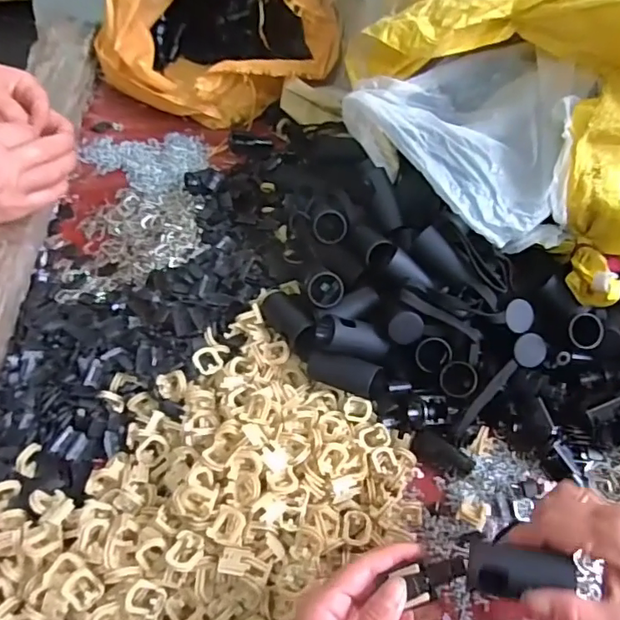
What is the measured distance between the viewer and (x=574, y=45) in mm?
447

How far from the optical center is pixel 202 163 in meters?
0.698

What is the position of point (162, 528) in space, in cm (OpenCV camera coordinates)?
(-10.6, 16.4, 41.0)

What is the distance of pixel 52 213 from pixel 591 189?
1.860 ft

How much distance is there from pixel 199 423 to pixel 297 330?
113 mm

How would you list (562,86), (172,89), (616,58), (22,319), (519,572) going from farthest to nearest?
(172,89) > (22,319) > (562,86) > (616,58) > (519,572)

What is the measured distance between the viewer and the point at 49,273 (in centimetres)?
60.5

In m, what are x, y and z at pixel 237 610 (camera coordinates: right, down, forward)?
(-0.049, 0.213, 0.376)

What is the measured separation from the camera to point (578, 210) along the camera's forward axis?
45.0 centimetres

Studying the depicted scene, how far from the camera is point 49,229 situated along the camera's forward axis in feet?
2.127

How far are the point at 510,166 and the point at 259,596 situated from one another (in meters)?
0.405

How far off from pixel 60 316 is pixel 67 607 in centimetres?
27.2

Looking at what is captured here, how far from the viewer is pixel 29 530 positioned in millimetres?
434

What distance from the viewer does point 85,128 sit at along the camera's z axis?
0.749 m

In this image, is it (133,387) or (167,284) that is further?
(167,284)

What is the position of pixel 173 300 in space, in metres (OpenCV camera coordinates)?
(-0.124, -0.006, 0.537)

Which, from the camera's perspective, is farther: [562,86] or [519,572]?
[562,86]

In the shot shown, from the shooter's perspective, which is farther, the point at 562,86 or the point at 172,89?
the point at 172,89

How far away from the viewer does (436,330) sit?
46.0 cm

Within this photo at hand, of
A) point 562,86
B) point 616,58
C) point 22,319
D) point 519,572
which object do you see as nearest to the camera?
point 519,572

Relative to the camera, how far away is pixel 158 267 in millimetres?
574

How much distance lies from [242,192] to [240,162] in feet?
0.240

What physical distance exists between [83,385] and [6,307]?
12.3 cm
